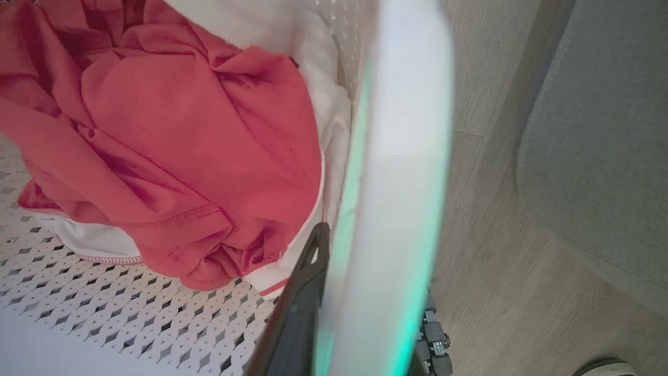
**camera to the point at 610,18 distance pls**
About 17.7 centimeters.

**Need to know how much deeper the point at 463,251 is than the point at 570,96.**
About 20.1 centimeters.

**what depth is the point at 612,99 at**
About 16.4 centimeters.

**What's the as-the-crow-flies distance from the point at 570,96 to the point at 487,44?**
About 16.7 centimeters.

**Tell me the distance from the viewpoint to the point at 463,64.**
About 33.5 centimeters.

